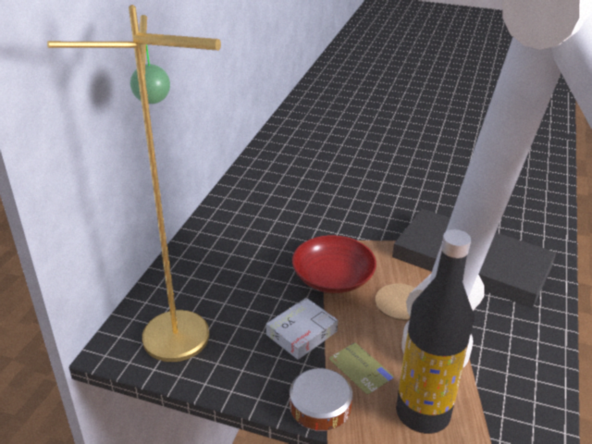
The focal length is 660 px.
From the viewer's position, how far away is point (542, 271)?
1111 mm

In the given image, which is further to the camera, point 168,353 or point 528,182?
point 528,182

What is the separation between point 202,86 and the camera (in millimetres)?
1221

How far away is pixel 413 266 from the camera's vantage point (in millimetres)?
1168

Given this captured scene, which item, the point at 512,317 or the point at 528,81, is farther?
the point at 512,317

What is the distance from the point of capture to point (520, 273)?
110.7 cm

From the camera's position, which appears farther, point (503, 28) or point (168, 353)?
point (503, 28)

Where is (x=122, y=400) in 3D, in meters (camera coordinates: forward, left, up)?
(1.166, 0.305, -0.315)

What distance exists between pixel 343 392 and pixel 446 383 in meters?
0.14

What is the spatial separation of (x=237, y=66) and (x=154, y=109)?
344mm

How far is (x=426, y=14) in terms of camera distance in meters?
2.25

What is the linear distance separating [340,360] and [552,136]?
886mm

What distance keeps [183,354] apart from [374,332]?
295 millimetres

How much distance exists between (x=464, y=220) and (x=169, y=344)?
471 millimetres

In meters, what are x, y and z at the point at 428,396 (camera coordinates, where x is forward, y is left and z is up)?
(0.843, -0.169, -0.221)

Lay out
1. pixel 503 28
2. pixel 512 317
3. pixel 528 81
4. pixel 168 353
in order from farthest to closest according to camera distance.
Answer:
pixel 503 28
pixel 512 317
pixel 168 353
pixel 528 81

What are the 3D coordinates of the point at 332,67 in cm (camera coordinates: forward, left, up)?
(188.0, -10.4, 43.9)

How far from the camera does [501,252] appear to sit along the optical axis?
1.15m

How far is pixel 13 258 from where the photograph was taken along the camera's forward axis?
2529 millimetres

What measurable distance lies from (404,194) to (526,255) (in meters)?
0.30

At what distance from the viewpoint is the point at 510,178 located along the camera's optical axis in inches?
30.32

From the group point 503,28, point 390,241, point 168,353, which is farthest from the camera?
point 503,28

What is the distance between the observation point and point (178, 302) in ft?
3.57
